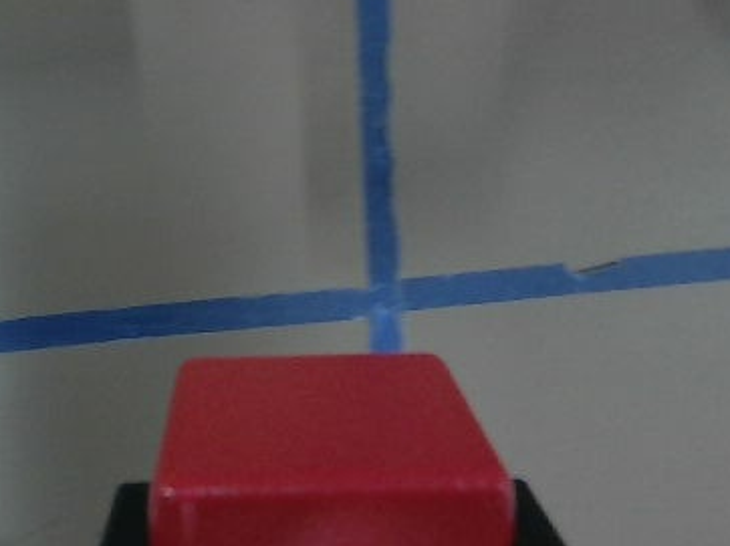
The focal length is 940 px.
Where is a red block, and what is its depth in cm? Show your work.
Pixel: (331, 500)
Edge pixels: (152, 515), (513, 515)
Span in the image = 513 − 152 = 361 px
Physical span ≈ 4.9 cm
Distance = focal length × physical span / span in the image = 940 × 4.9 / 361 = 12.8 cm
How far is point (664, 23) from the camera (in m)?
0.268
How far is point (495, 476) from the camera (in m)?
0.128
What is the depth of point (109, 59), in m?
0.261
